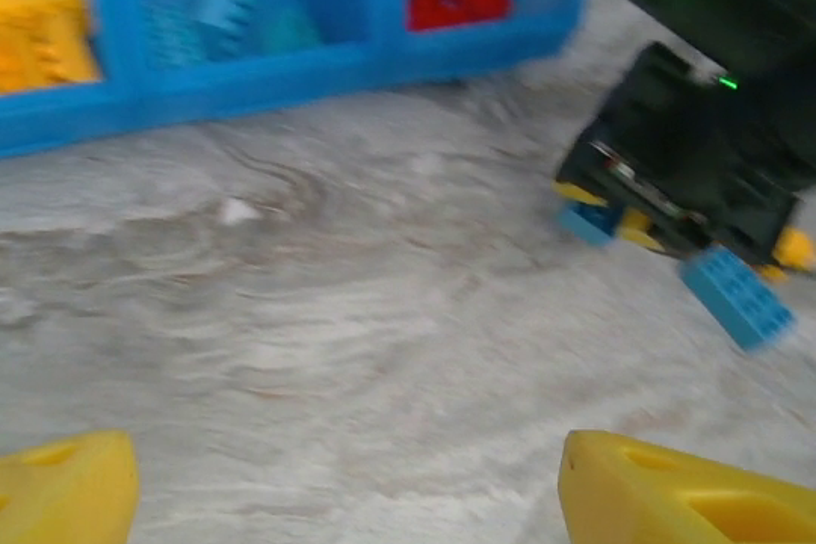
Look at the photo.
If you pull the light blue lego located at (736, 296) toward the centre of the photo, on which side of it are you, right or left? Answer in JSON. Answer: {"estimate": "left"}
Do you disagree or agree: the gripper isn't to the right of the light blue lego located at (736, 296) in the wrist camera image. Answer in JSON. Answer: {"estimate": "agree"}
